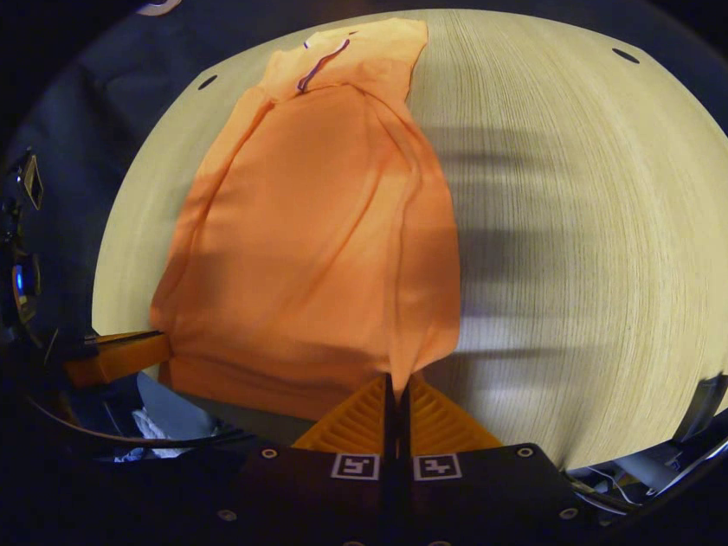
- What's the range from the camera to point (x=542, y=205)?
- 15.7 cm
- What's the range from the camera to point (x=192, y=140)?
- 33.2 cm
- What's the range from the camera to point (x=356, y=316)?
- 17.6 cm
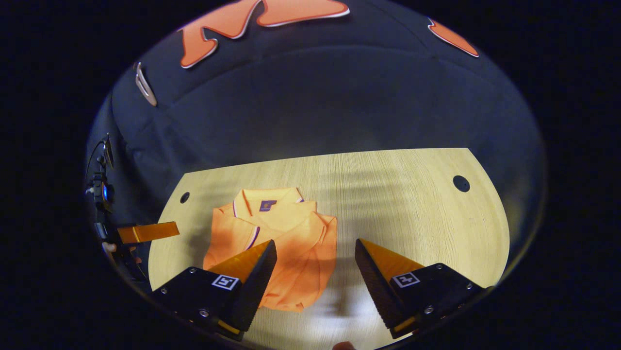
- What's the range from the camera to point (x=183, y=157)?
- 44.2 cm
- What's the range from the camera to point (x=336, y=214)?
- 28.0 cm
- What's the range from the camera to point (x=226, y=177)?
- 44.4 cm
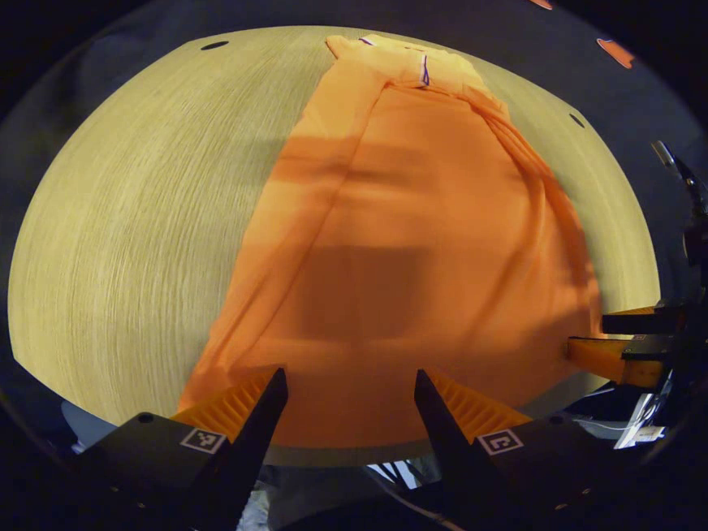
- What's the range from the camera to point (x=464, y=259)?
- 18.3 cm
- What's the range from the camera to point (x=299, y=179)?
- 17.7 cm
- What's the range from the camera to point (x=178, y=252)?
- 15.0 cm
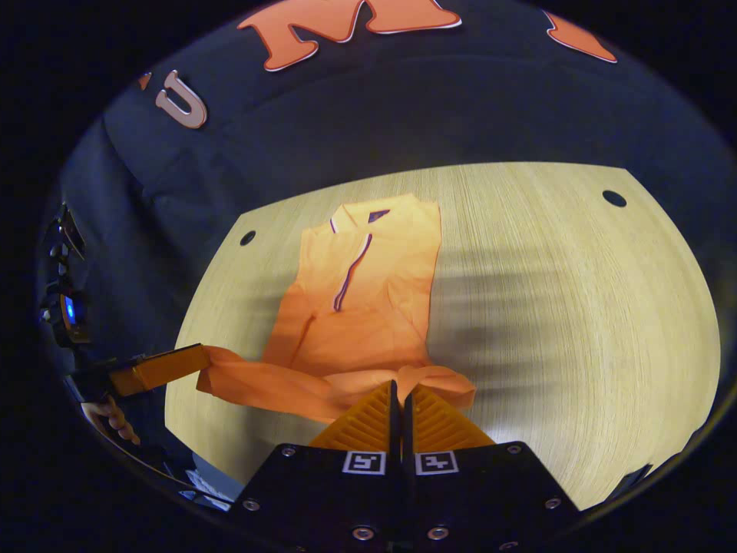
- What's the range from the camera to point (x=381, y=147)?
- 45.6 cm
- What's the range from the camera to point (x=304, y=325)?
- 33.4 cm
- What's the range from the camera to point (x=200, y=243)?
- 76.2 cm
